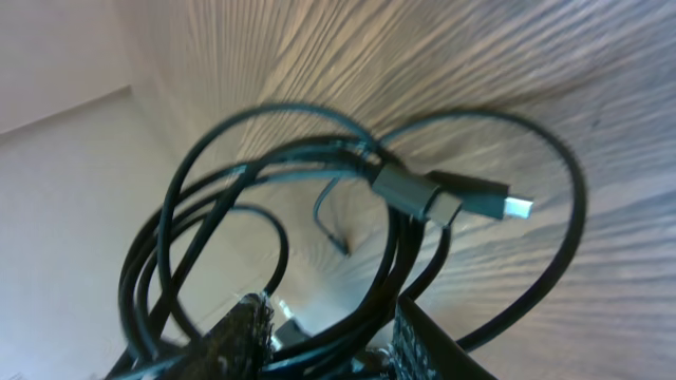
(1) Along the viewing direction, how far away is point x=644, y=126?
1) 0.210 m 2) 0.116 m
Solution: 2
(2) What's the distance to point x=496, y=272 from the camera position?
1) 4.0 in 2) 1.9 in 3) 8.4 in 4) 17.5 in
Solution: 3
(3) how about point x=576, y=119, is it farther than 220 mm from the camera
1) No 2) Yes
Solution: 1
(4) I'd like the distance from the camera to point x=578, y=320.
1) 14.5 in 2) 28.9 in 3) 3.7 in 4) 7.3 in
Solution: 4
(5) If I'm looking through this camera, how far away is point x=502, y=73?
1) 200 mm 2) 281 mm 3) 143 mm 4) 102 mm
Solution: 3
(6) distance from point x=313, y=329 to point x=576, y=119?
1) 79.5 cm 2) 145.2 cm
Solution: 1
